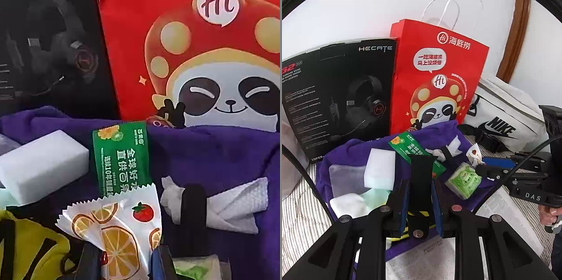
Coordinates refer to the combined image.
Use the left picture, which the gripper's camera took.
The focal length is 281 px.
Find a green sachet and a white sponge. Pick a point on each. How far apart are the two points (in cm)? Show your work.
Green sachet: pixel (121, 157), depth ≈ 26.0 cm
White sponge: pixel (43, 166), depth ≈ 24.8 cm
Offset in the image plane ≈ 7.1 cm
Depth offset = 26.0 − 24.8 = 1.2 cm
Straight-line distance = √(offset in the image plane² + depth offset²) = √(7.1² + 1.2²) = 7.2 cm
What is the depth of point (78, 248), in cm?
20.4
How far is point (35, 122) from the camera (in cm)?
31.3
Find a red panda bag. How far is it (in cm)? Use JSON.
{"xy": [235, 9], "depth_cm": 17.0}
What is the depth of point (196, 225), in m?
0.213
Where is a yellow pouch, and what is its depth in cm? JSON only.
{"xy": [9, 260], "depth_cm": 20.5}
